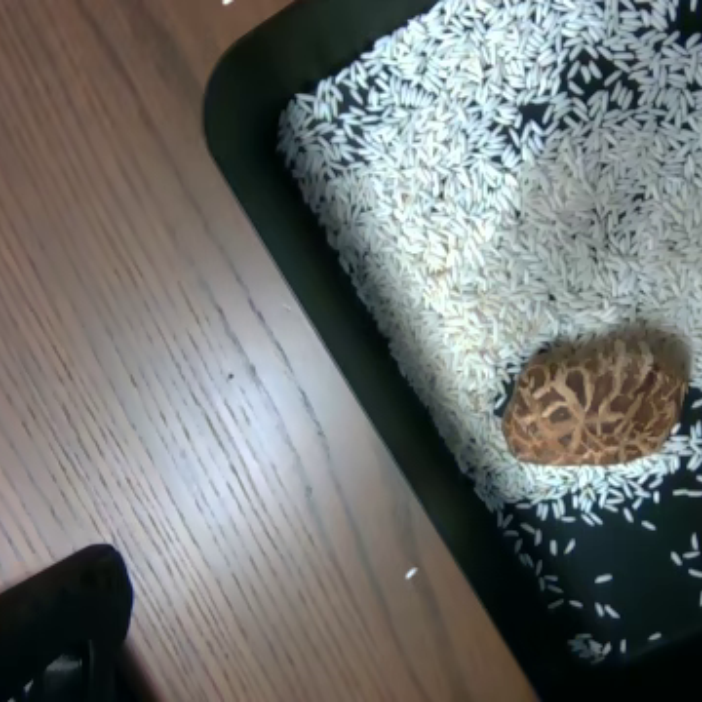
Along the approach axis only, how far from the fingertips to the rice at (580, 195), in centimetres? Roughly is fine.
15 cm
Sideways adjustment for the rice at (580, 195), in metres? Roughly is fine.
Right 0.05 m
